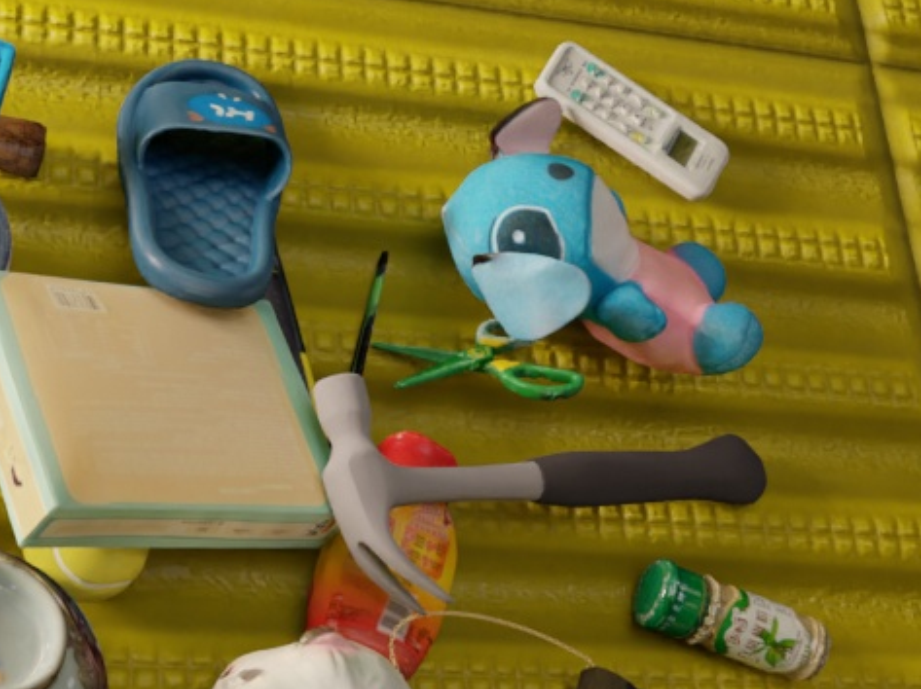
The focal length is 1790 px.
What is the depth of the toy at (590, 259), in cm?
106.8
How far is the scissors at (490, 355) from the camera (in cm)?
104.1
